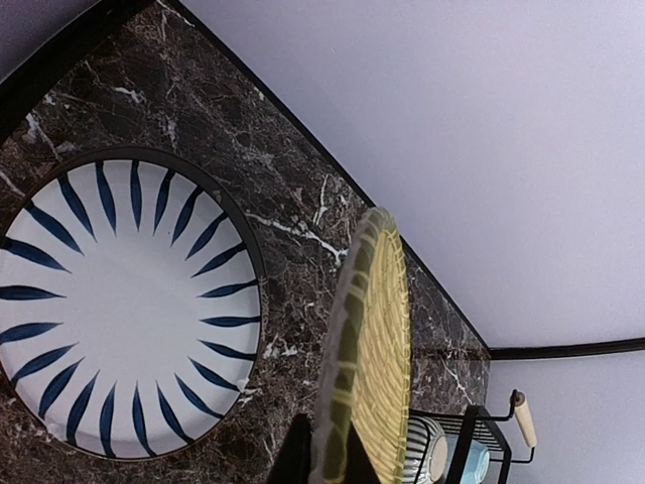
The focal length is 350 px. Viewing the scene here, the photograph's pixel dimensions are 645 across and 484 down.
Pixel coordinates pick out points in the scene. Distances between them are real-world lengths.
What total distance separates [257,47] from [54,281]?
0.993ft

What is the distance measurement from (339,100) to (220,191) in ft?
0.62

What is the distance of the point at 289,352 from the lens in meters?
0.33

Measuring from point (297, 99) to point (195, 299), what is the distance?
0.26 meters

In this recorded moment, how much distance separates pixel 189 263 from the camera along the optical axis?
0.800ft

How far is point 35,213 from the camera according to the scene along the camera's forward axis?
157mm

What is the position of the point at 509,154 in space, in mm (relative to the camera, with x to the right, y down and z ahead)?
(234, -106, 360)

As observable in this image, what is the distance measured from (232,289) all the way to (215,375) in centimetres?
6.9

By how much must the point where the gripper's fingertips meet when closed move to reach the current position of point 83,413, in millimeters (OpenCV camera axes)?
(-143, 50, 68)

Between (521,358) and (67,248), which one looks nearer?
(67,248)

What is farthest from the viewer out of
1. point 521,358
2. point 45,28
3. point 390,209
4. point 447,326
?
point 521,358

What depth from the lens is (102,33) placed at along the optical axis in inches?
8.64

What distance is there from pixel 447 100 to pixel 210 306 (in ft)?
1.01

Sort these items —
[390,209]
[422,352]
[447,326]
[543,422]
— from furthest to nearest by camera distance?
[543,422] > [447,326] > [422,352] > [390,209]

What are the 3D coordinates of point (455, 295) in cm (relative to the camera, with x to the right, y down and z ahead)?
(30.7, 11.5, 70.7)

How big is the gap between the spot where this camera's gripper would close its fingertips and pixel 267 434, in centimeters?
24.2

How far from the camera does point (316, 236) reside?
384mm

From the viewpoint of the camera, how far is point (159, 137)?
0.840ft

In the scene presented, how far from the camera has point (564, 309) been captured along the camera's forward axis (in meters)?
0.63

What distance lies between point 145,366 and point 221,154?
19.2 centimetres

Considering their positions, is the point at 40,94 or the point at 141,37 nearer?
the point at 40,94

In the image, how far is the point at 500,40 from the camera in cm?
25.3

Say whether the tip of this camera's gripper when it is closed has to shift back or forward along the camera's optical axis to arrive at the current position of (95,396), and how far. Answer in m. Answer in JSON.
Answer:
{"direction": "forward", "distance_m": 0.078}

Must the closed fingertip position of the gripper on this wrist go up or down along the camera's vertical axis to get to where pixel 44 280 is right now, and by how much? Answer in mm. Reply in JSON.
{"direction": "up", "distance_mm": 32}

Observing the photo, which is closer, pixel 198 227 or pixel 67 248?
pixel 67 248

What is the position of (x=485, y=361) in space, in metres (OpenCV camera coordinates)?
(0.475, 0.327, 0.843)

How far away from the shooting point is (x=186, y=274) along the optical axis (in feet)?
0.79
